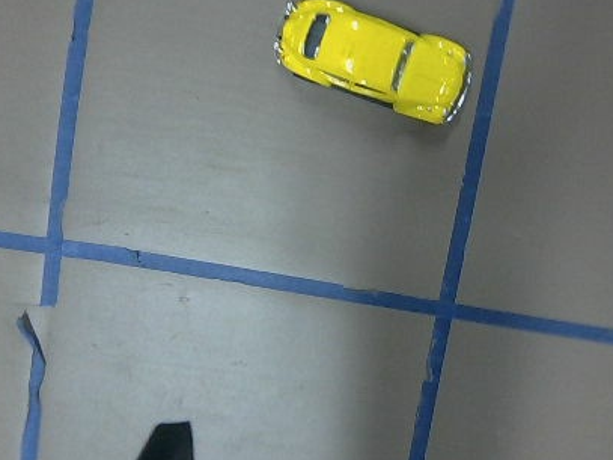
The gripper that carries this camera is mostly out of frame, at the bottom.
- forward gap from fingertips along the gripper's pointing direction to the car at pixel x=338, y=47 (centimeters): 29.0
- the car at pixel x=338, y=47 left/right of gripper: left
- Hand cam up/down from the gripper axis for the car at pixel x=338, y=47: up
